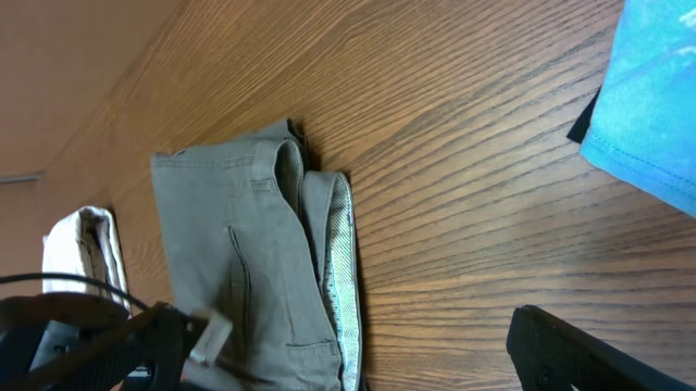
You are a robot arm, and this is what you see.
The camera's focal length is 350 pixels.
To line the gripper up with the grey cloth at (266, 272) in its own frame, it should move 7.6 cm left and 13.8 cm down.
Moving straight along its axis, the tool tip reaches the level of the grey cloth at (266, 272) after 20.4 cm.
